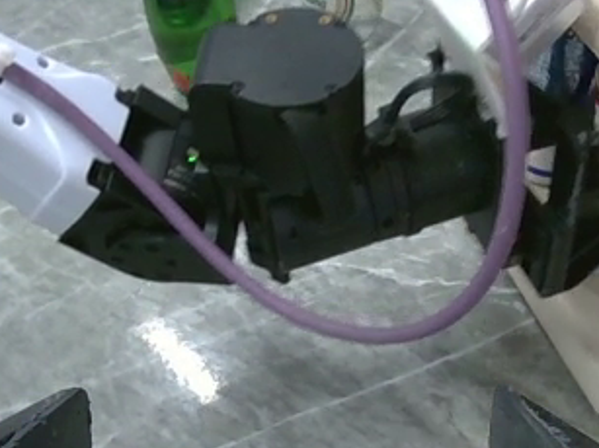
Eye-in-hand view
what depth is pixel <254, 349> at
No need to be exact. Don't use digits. fifty centimetres
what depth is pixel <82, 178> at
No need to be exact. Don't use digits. thirty-four centimetres
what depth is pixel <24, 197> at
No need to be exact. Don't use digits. thirty-five centimetres
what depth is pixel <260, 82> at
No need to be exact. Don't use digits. thirty centimetres
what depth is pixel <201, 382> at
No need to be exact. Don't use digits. forty-nine centimetres
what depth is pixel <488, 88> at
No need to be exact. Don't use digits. thirty-two centimetres
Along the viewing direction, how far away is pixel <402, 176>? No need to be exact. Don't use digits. thirty-four centimetres
